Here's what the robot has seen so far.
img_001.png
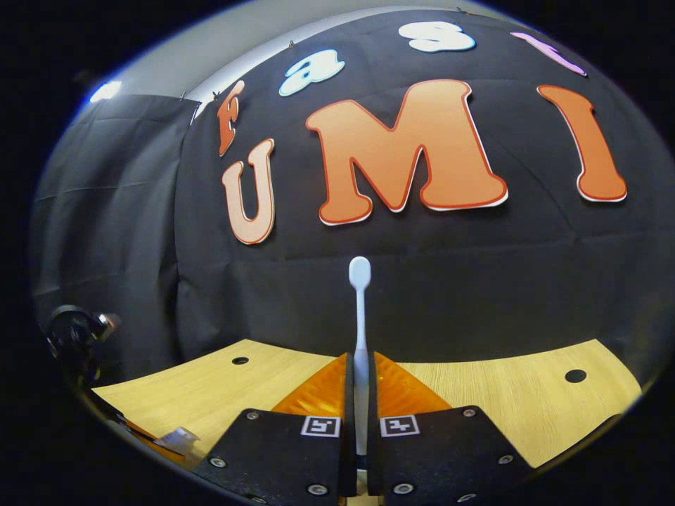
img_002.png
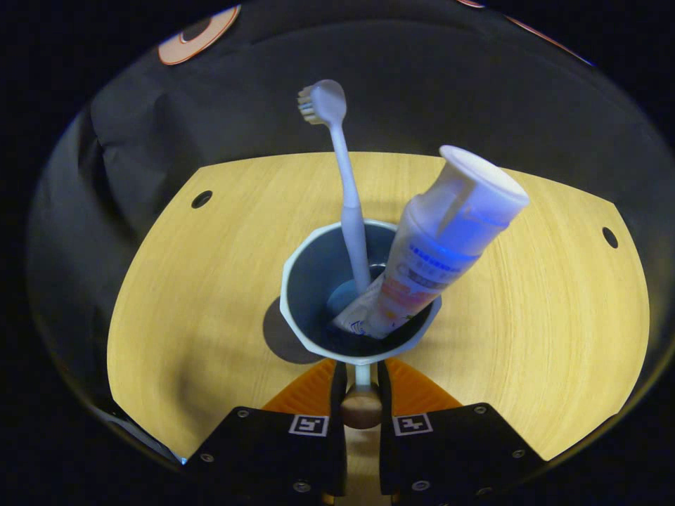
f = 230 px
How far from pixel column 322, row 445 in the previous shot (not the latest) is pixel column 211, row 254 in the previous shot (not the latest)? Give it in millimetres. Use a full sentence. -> Measured in 3D, the distance from pixel column 211, row 254 in the previous shot (not the latest) to pixel column 322, row 445 in the previous shot (not the latest) is 682 mm.
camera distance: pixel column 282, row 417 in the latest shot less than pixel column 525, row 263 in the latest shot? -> yes
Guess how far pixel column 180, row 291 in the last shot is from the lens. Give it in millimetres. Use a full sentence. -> Pixel column 180, row 291 in the last shot is at a depth of 313 mm.
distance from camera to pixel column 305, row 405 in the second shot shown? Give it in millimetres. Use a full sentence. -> The distance from the camera to pixel column 305, row 405 in the second shot shown is 77 mm.
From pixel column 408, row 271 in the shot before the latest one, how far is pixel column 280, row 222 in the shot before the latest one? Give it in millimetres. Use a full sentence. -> Taking depth into account, pixel column 408, row 271 in the shot before the latest one and pixel column 280, row 222 in the shot before the latest one are 307 mm apart.
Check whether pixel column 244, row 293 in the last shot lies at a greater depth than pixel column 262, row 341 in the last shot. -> yes
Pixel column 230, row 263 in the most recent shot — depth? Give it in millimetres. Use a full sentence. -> The picture puts pixel column 230, row 263 in the most recent shot at a depth of 325 mm.
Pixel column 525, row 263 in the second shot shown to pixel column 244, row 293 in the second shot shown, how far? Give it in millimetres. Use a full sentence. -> The Euclidean distance from pixel column 525, row 263 in the second shot shown to pixel column 244, row 293 in the second shot shown measures 401 mm.
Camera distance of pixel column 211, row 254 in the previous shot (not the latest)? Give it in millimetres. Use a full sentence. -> The scene depth at pixel column 211, row 254 in the previous shot (not the latest) is 617 mm.
